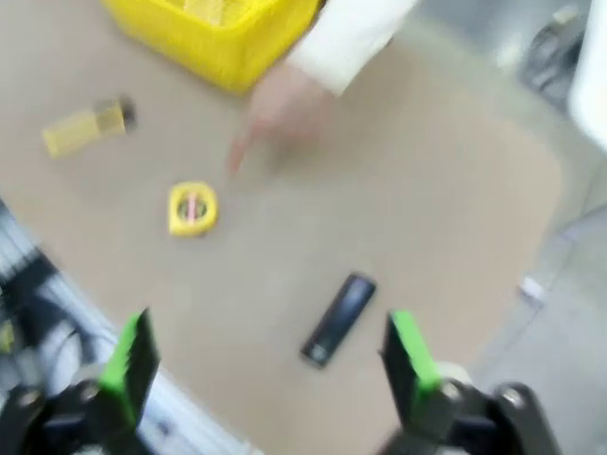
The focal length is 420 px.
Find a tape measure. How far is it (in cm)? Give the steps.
Pixel: (191, 202)
Edge pixels: (192, 182), (192, 235)
Size in the image = 235 - 182 = 53 px
Physical size ≈ 6.6 cm
Distance from the camera = focal length × physical size / size in the image = 420 × 6.6 / 53 = 52.3 cm
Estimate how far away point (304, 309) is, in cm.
47.9
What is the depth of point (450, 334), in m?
0.46
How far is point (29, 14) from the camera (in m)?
0.68
